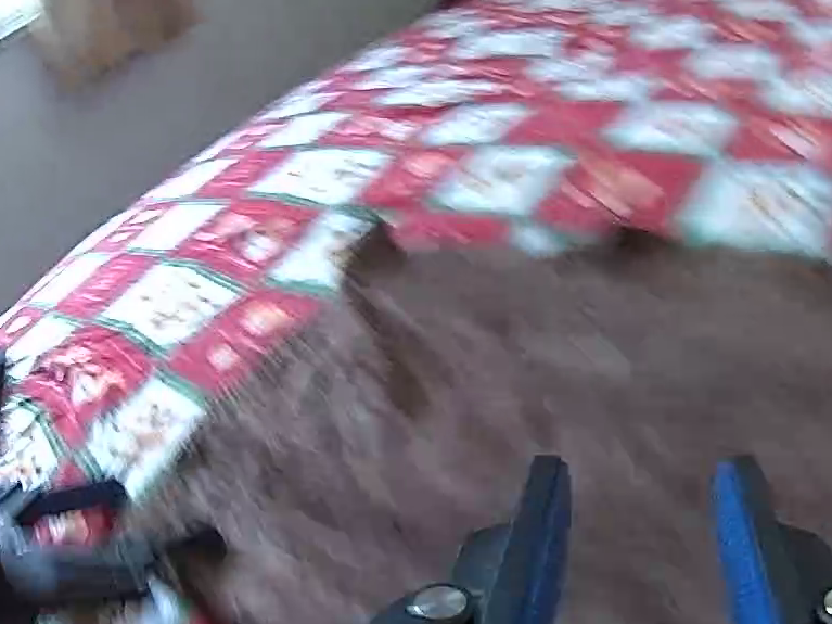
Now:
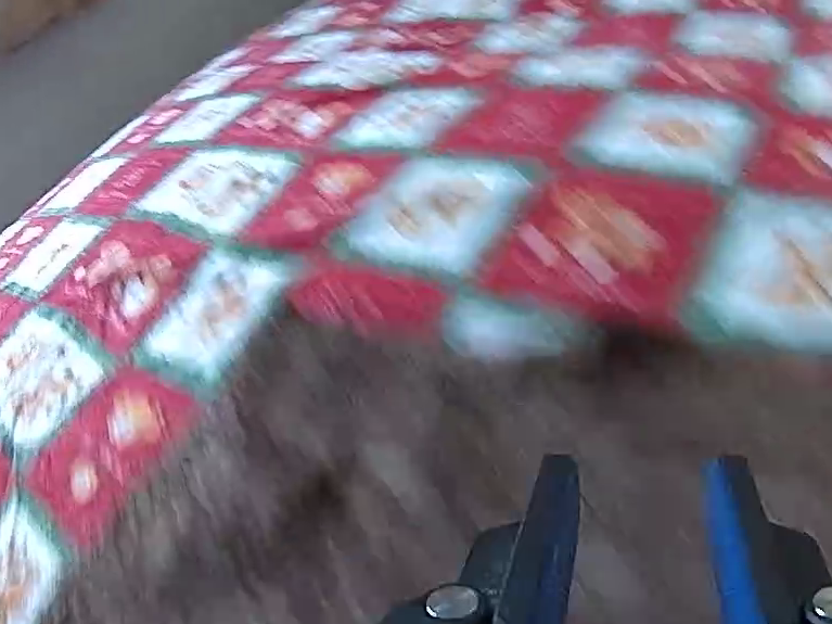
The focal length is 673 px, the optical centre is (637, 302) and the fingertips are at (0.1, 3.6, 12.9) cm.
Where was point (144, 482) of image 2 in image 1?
[275, 353]
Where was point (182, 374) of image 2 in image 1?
[310, 288]
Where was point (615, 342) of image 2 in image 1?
[628, 242]
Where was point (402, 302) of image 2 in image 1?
[480, 232]
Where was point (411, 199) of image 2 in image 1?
[483, 173]
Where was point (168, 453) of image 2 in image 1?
[299, 332]
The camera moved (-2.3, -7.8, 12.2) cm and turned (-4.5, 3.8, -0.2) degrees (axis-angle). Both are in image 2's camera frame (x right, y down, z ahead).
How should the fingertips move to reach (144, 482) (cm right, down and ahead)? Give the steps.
Same point in image 1: (275, 353)
Lens distortion: too large to triangulate
Depth: about 20.4 cm
Right of the camera: about -19.4 cm
Down from the camera: about 7.1 cm
From the fingertips = (right, down, depth) - fingertips = (-19.4, 7.1, 20.4) - (0.1, 3.6, 12.9) = (-19.5, 3.5, 7.5) cm
Would the fingertips close on that exact spot? no
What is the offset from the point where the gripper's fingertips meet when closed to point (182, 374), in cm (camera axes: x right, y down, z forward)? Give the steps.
Same point in image 1: (310, 288)
Lens distortion: too large to triangulate
Depth: about 27.2 cm
Right of the camera: about -22.2 cm
Down from the camera: about 3.5 cm
From the fingertips = (right, down, depth) - fingertips = (-22.2, 3.5, 27.2) - (0.1, 3.6, 12.9) = (-22.3, -0.1, 14.3) cm
Would the fingertips close on that exact spot? no
